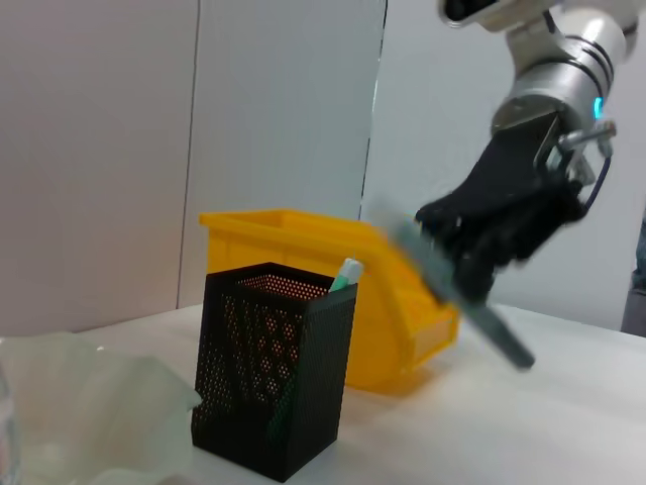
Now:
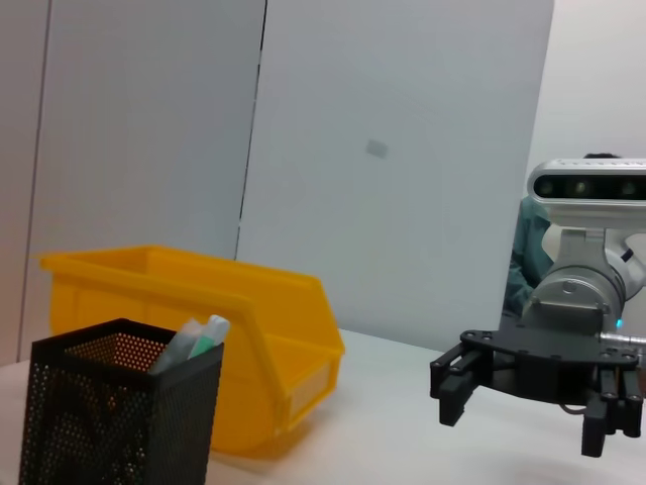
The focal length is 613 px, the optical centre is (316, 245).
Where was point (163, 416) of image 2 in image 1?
[310, 336]
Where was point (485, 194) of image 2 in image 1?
[613, 159]
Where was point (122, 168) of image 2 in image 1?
[259, 140]
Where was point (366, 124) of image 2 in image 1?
[488, 93]
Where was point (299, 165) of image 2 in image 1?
[419, 135]
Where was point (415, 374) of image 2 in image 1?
[536, 337]
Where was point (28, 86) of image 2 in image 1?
[184, 68]
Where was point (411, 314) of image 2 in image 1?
[532, 282]
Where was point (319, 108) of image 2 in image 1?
[440, 79]
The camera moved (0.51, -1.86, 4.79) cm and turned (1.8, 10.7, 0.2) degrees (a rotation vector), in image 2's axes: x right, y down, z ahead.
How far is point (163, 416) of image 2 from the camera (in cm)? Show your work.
In image 1: (310, 336)
Lens distortion: small
Corrected for the turn = (310, 336) rotated by (-1.8, -10.7, -0.2) degrees = (194, 358)
Parallax in y = 358 - 416 = -58 px
Pixels from centre = 358 - 245 = 113 px
Depth = (focal length · move down - pixels from centre · move ahead) / parallax = (613 · (-1.86) - 113 · 4.79) / (-58) = (-1140.18 - 541.27) / (-58) = -1681.45 / (-58) = 29.0 cm
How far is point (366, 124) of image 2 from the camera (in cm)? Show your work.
In image 1: (488, 93)
Lens distortion: small
Corrected for the turn = (488, 93) rotated by (-1.8, -10.7, -0.2) degrees = (368, 118)
Parallax in y = 118 - 124 = -6 px, too small to triangulate
Estimated depth ≈ 88.7 cm
